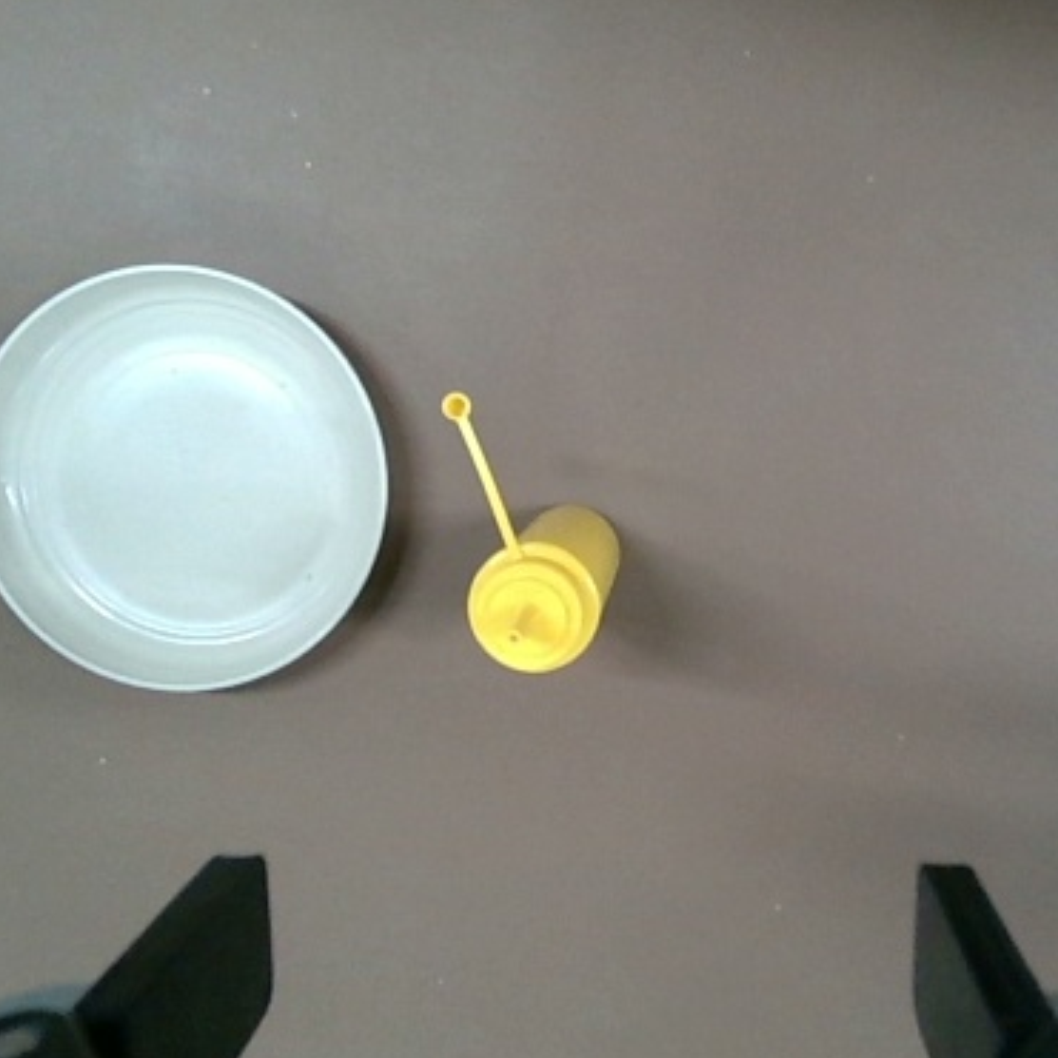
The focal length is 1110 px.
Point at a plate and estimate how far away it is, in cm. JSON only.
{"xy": [175, 466], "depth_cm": 52.6}
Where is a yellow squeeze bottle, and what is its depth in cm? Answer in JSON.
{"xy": [537, 597], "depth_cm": 39.3}
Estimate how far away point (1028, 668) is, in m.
0.54
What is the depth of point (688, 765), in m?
0.54
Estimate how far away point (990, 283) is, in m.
0.53
